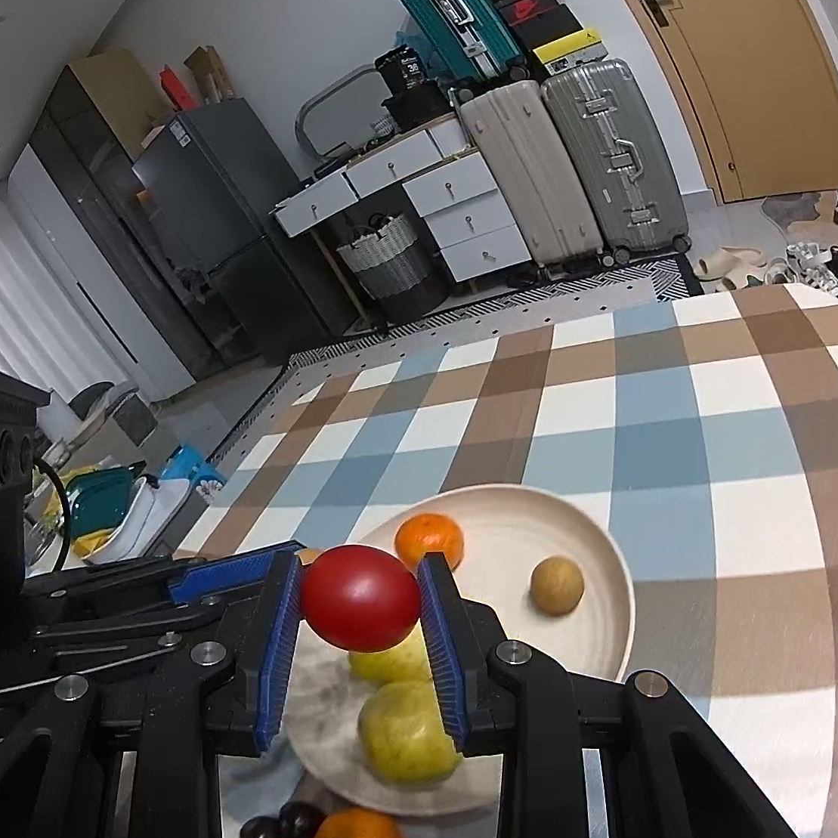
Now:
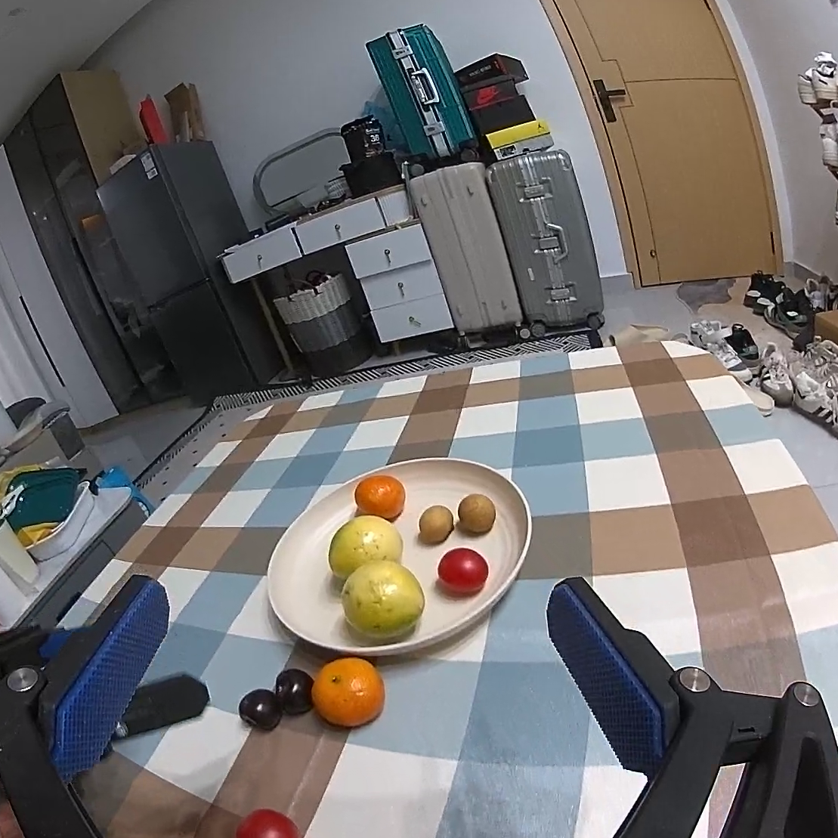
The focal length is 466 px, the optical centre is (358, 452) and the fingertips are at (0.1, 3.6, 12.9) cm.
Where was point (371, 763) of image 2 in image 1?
out of view
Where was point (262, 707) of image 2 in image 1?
out of view
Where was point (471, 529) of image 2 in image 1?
[550, 608]
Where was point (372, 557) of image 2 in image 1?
[399, 671]
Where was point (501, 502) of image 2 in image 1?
[591, 561]
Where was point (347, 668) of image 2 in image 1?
[355, 826]
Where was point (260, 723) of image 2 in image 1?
out of view
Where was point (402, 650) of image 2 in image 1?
[430, 808]
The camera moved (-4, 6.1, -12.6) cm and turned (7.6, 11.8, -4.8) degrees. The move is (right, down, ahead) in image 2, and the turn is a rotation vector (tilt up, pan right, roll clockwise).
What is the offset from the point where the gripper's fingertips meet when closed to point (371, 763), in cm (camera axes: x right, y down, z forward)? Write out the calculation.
Match in image 1: out of view, so can't triangulate
Depth ≈ 22.6 cm
Right of the camera ≈ 0.7 cm
Down from the camera ≈ 18.0 cm
Offset = (right, down, depth) − fingertips = (0.7, 18.0, 22.6) − (0.1, 3.6, 12.9) = (0.6, 14.4, 9.7) cm
Between the fingers? no
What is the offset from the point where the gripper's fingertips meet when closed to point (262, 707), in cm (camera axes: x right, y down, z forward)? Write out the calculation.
Match in image 1: out of view, so can't triangulate
Depth ≈ 26.2 cm
Right of the camera ≈ -6.2 cm
Down from the camera ≈ 16.3 cm
Offset = (right, down, depth) − fingertips = (-6.2, 16.3, 26.2) − (0.1, 3.6, 12.9) = (-6.3, 12.7, 13.3) cm
Between the fingers? no
